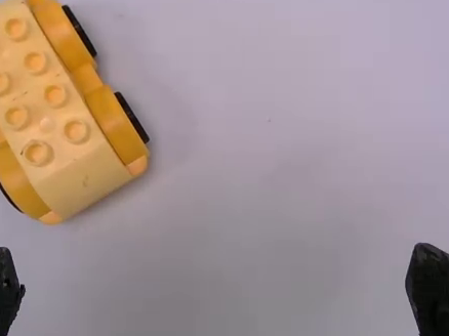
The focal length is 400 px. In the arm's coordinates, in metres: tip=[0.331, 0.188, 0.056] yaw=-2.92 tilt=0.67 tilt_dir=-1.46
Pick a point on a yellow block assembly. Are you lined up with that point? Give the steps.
Yellow block assembly: pixel (18, 67)
Going straight down, the gripper lands at: (197, 240)
Gap right in the image ≈ -0.070 m
Gap up in the image ≈ 0.067 m
Image right, in the arm's axes = (cos(yaw), sin(yaw)) = (cos(-2.92), sin(-2.92)) = (-0.976, -0.220)
Image up, in the arm's axes = (-sin(yaw), cos(yaw)) = (0.220, -0.976)
Move = gap right · image right + gap up · image up = -0.070 · (-0.976, -0.220) + 0.067 · (0.220, -0.976) = (0.083, -0.050) m
Goal = tip + move = (0.331, 0.188) + (0.083, -0.050) = (0.414, 0.138) m
Distance to move = √(0.083² + (-0.050)²) = 0.097 m
Lined up (within 0.02 m)? 0.097 ≥ 0.02, so no
